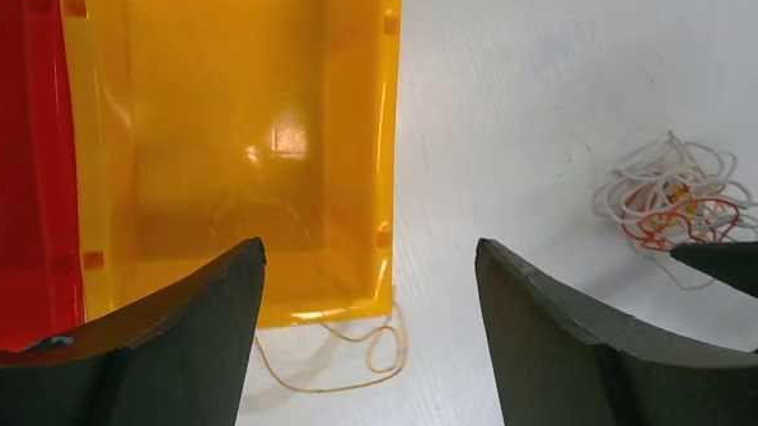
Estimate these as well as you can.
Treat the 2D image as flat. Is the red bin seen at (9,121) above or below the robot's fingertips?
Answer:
above
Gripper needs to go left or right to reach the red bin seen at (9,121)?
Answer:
left
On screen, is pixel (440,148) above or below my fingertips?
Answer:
above
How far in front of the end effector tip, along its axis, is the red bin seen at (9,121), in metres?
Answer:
0.085 m
